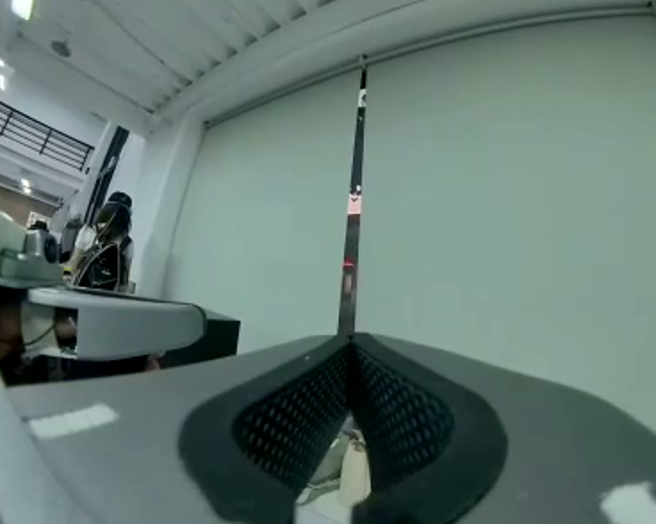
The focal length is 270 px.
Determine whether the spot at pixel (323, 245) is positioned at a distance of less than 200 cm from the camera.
yes
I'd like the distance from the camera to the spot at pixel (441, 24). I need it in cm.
The depth is 94.5 cm.
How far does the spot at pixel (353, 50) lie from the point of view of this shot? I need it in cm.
I'd say 124.5 cm.
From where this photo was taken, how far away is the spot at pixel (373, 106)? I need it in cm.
Somewhere near 125.6 cm.
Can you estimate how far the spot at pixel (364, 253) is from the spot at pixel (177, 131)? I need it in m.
roughly 2.182 m
